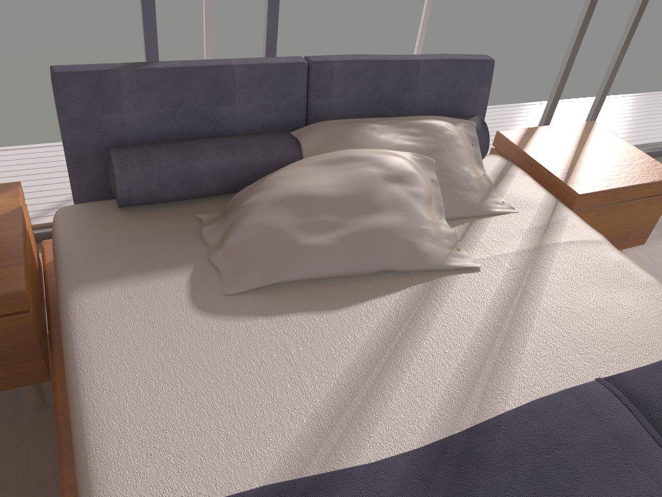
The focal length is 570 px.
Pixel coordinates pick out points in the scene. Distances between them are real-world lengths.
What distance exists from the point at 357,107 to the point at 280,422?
1.31m

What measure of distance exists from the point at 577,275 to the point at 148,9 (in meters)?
1.78

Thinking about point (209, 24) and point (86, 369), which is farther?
point (209, 24)

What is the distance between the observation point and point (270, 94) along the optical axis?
6.67 ft

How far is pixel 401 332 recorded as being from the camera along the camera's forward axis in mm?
1587

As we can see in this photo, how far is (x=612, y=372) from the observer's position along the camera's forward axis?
1.57 meters

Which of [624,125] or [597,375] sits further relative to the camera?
[624,125]

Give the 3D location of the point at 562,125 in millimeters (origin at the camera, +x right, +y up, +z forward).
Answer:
(1149, 607, 2842)

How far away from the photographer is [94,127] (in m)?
1.84

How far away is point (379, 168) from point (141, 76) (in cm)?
81

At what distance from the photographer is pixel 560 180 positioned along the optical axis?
240cm

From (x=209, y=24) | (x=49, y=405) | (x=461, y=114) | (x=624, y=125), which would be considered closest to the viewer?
(x=49, y=405)

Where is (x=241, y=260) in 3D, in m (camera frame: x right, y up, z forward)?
(-0.26, -0.04, 1.68)

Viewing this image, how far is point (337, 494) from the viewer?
1.18m

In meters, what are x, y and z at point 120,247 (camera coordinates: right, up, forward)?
(-0.63, 0.00, 1.73)

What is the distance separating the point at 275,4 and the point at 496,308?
1496 millimetres

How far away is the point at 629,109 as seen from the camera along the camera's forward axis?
4471 millimetres

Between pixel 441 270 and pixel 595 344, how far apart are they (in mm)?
490

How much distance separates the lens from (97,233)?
5.79 ft

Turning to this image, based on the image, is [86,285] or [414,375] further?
[86,285]

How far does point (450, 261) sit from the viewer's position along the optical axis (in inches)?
72.3

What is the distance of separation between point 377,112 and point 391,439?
4.41 feet

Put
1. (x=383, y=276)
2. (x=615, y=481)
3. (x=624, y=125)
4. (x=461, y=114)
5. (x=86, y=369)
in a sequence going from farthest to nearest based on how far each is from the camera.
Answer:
(x=624, y=125) → (x=461, y=114) → (x=383, y=276) → (x=86, y=369) → (x=615, y=481)
